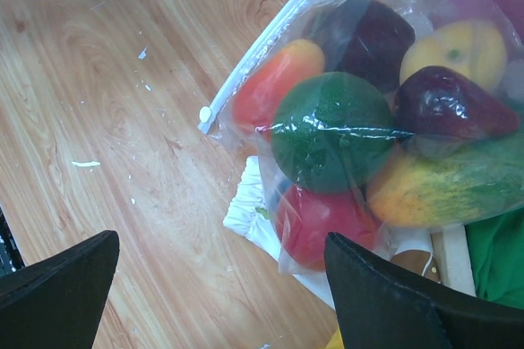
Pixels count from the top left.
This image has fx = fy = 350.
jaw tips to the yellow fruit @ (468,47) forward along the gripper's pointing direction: 132 mm
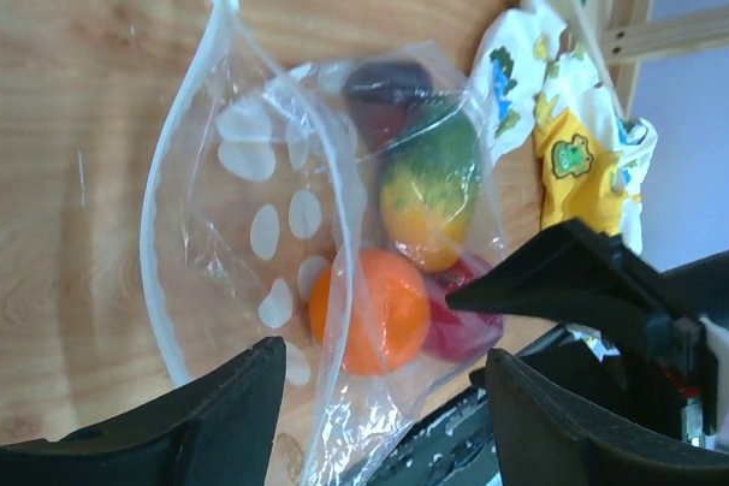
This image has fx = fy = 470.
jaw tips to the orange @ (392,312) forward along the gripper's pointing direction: 84 mm
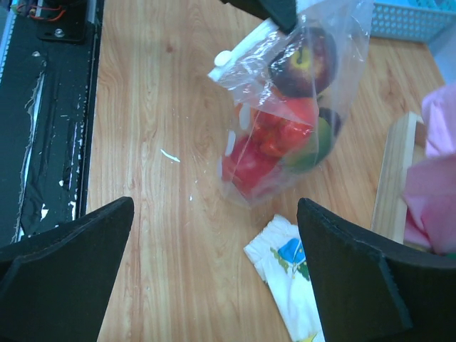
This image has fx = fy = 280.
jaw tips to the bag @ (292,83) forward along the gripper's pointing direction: 133 mm
